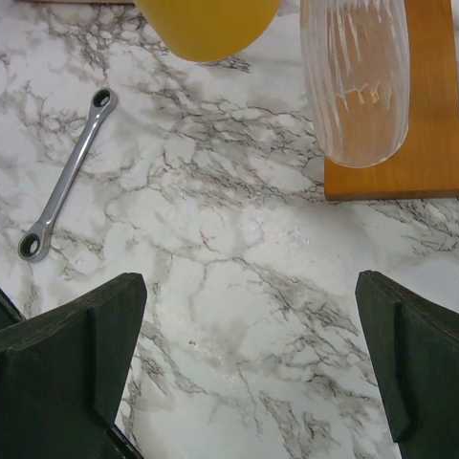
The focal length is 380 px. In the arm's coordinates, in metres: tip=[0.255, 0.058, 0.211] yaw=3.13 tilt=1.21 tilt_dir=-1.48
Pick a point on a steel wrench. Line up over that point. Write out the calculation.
Steel wrench: pixel (34, 244)
Spot straight below the gripper: (318, 322)
Gap right in the picture ≈ -0.332 m
Gap up in the picture ≈ 0.101 m
Picture right, in the arm's axes = (cos(yaw), sin(yaw)) = (cos(3.13), sin(3.13)) = (-1.000, 0.012)
Picture up, in the arm's axes = (-sin(yaw), cos(yaw)) = (-0.012, -1.000)
Move = gap right × picture right + gap up × picture up = -0.332 × (-1.000, 0.012) + 0.101 × (-0.012, -1.000) = (0.331, -0.105) m
Goal = tip + move = (0.255, 0.058) + (0.331, -0.105) = (0.586, -0.047) m
Distance to move = √(0.331² + (-0.105)²) = 0.347 m
Lined up to begin with (within 0.02 m)? 0.347 ≥ 0.02, so no
